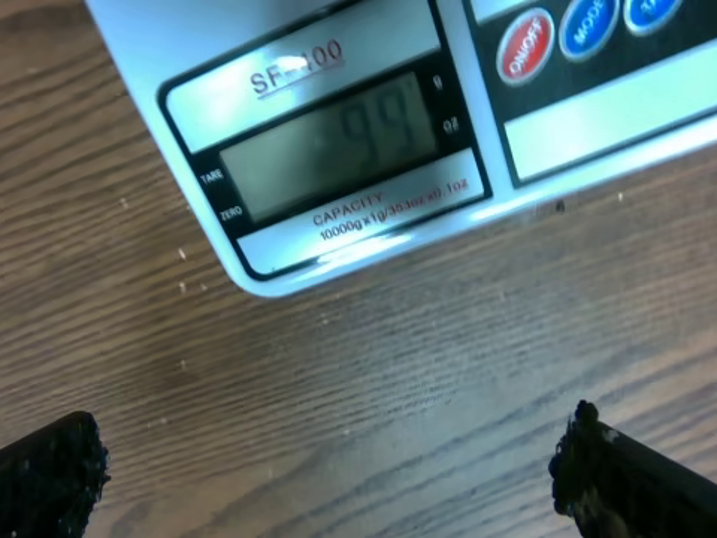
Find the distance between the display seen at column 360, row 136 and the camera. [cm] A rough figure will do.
Maybe 12 cm.

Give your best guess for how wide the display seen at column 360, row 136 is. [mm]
Something like 21 mm.

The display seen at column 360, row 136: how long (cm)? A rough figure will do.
Approximately 5 cm.

